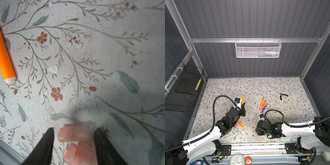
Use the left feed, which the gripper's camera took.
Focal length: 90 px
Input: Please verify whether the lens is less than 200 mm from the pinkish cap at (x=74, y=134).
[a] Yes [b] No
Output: a
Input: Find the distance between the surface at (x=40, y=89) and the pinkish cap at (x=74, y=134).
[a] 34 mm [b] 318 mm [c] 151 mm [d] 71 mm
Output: d
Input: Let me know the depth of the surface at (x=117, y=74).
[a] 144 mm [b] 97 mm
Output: b
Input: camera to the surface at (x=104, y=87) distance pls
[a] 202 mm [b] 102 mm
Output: b
